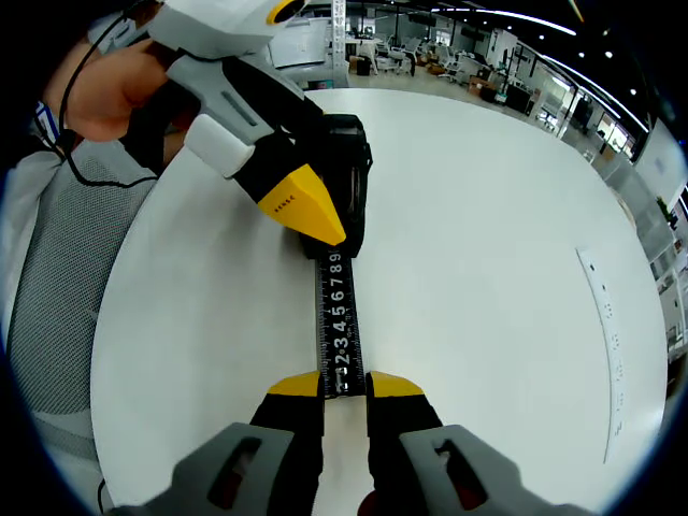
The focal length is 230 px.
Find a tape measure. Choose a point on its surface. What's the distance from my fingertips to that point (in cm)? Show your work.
Where the fingertips would meet: at (355, 369), depth ~ 12.5 cm
Tape measure: at (342, 371), depth ~ 11.2 cm
Forward = object depth - fingertip depth = 11.2 - 12.5 = -1.3 cm
Right of the fingertips ~ -0.7 cm
Down from the fingertips ~ -0.6 cm
Total distance = sqrt(forward**2 + right**2 + down**2) = sqrt((-1.3)**2 + (-0.7)**2 + (-0.6)**2) = 1.6 cm
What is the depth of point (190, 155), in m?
0.27
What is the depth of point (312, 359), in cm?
13.2
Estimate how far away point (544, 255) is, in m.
0.17
